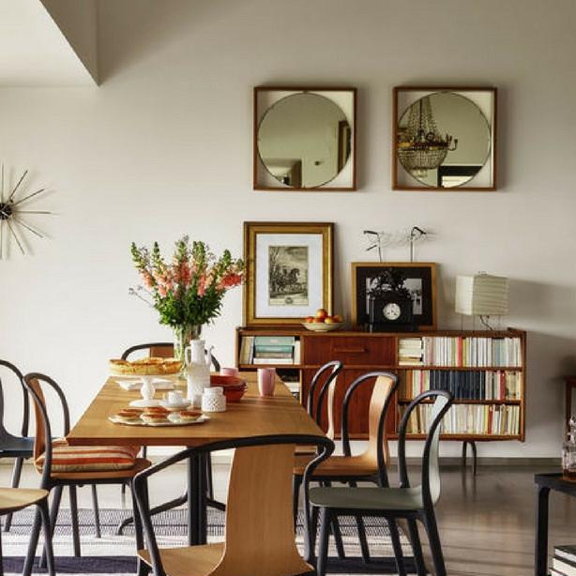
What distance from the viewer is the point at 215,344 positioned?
752 centimetres

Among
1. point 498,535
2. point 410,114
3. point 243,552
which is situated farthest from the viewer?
point 410,114

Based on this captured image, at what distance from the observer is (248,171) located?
294 inches

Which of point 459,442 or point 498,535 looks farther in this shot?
point 459,442

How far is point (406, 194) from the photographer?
24.4ft

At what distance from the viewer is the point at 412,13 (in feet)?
24.5

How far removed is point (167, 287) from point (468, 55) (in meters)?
3.75

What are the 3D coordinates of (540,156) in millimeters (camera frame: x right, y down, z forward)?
(1691, -882, 7435)

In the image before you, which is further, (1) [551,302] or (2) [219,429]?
(1) [551,302]

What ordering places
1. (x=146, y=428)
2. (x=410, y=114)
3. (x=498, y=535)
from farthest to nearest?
(x=410, y=114), (x=498, y=535), (x=146, y=428)

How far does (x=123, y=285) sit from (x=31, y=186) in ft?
2.88

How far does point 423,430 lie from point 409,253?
1197mm

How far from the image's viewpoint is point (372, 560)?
487cm

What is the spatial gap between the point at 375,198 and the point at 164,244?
1.44m

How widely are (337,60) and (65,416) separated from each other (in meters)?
3.50

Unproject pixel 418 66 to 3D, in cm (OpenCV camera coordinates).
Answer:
(87, -147, 745)

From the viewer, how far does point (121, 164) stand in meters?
7.46

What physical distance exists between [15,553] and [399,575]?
5.78ft

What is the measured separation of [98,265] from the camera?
294 inches

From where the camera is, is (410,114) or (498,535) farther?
(410,114)

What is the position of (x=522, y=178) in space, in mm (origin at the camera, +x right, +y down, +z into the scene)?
(1572, -731, 7433)

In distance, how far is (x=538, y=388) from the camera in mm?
7439

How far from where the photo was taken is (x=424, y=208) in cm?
744
